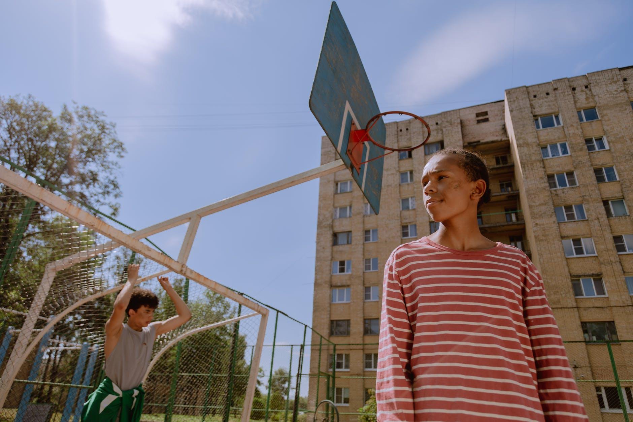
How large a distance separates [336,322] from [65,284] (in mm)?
22151

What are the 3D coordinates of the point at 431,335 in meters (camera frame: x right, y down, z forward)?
(0.37, 0.40, 1.27)

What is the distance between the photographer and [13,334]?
7531mm

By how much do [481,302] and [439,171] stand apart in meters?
0.56

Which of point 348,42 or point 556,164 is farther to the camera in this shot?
point 556,164

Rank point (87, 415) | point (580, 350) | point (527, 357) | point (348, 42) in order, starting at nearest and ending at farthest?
point (527, 357) → point (87, 415) → point (348, 42) → point (580, 350)

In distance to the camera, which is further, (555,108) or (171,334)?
(555,108)

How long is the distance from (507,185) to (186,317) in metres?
28.3

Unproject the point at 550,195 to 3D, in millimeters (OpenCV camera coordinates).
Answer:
(13920, -923, 23672)

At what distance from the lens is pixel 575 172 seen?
78.1 feet

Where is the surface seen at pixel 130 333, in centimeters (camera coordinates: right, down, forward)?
(-160, 105, 341)

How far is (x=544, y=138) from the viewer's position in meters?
25.4

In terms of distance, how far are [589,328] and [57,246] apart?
23.6 metres

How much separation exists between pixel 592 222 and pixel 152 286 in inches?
943

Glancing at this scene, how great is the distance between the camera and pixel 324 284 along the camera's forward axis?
27.2 metres

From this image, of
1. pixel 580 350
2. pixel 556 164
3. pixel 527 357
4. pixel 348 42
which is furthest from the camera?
pixel 556 164

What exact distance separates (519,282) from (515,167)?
28.6 m

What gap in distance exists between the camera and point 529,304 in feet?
4.60

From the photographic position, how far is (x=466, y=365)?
1.20 metres

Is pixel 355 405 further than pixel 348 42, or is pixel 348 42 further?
pixel 355 405

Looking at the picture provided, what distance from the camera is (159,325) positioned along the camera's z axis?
3.83 meters

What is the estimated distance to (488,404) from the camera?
3.74 ft

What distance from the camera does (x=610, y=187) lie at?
2284 cm
